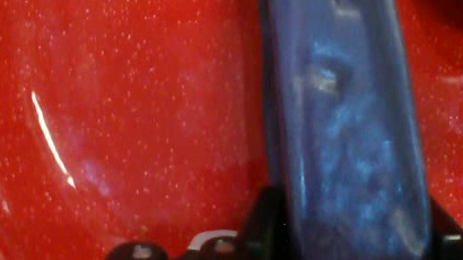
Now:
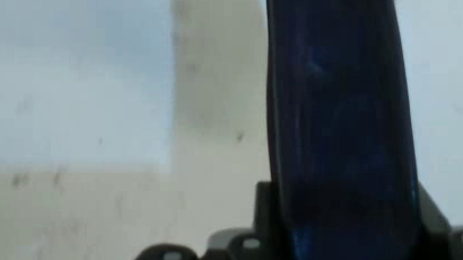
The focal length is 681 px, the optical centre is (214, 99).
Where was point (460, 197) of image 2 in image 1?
out of view
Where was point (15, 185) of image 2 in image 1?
out of view
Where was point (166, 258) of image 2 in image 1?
on the gripper
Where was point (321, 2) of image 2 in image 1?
moved
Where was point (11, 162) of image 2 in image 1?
out of view
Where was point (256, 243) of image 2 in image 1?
on the gripper
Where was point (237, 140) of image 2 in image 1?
out of view
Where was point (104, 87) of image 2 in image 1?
out of view
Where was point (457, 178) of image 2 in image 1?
out of view
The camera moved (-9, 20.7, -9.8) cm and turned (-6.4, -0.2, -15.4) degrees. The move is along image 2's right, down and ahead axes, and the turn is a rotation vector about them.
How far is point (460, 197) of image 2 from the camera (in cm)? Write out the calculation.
Same point in image 1: out of view, so can't triangulate
Depth by eye ≈ 29.6 cm
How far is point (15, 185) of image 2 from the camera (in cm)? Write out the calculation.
Same point in image 1: out of view, so can't triangulate
Depth by eye ≈ 28.3 cm
